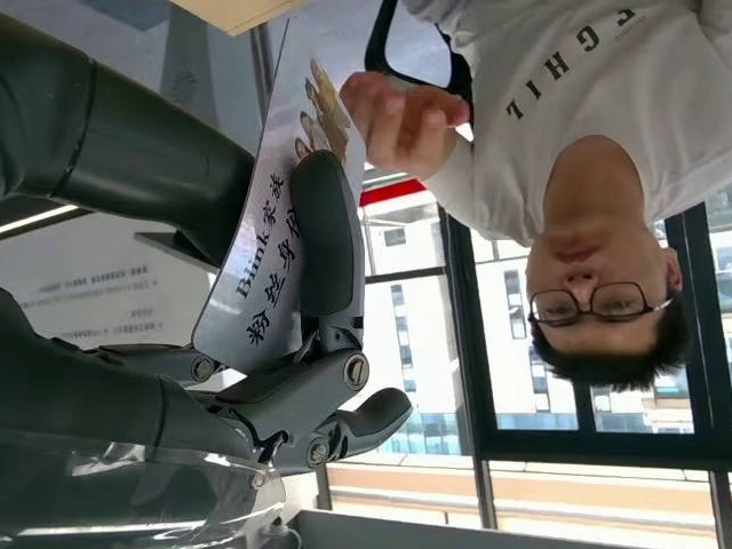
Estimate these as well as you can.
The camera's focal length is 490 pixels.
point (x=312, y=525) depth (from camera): 342.7 cm
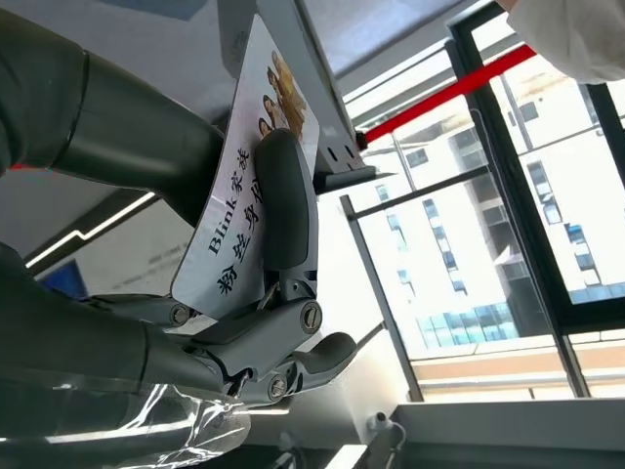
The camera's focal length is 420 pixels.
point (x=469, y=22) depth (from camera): 305.5 cm
